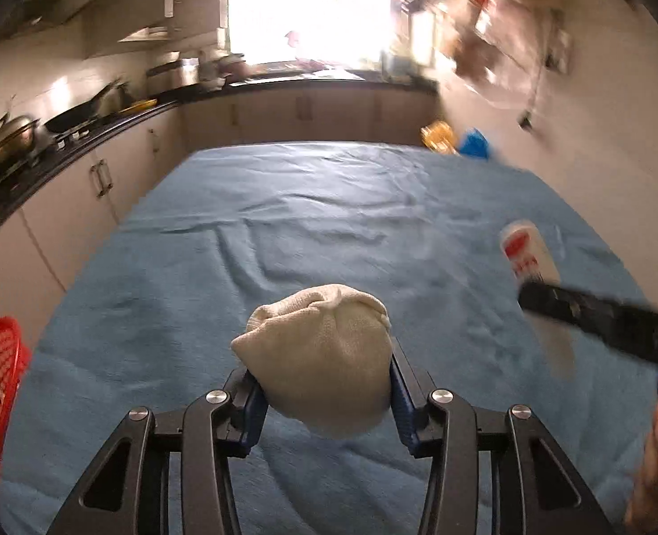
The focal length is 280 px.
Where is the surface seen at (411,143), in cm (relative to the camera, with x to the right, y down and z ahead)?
(46.1, -69.9, 138.4)

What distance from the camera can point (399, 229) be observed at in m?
0.254

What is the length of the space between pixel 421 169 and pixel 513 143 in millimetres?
559

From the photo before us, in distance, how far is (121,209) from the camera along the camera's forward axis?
2.897 feet

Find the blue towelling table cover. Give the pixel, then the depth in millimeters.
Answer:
[332, 225], 256 millimeters

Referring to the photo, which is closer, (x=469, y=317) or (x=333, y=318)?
(x=333, y=318)

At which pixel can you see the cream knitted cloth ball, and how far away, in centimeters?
(318, 360), 8.4 centimeters

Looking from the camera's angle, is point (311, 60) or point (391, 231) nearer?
point (391, 231)

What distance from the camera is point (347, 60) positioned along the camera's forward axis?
58.59 inches

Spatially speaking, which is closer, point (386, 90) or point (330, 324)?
point (330, 324)

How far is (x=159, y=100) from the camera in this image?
3.740 ft

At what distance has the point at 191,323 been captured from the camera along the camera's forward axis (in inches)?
6.58

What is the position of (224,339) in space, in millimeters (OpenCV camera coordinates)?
(-66, 45, 159)

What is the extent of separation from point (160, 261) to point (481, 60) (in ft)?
3.688

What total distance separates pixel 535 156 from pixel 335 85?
105.7 cm

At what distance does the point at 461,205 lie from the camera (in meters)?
0.299

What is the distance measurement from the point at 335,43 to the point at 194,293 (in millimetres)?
1985

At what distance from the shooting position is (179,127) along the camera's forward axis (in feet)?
4.085

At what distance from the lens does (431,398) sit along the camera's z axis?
0.075 m
